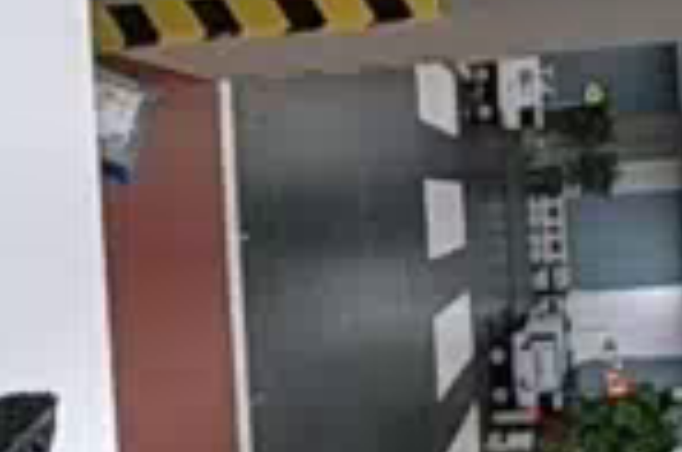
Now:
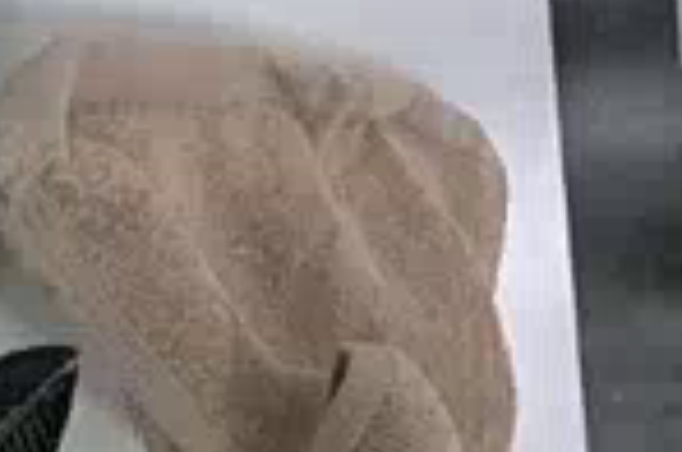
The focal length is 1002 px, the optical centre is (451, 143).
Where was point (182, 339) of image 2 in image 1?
out of view
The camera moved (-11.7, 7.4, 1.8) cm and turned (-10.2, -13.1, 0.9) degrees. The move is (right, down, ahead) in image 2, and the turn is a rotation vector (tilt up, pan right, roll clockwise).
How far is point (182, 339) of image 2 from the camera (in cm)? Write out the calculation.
Same point in image 1: out of view, so can't triangulate
Depth by eye: about 23.4 cm
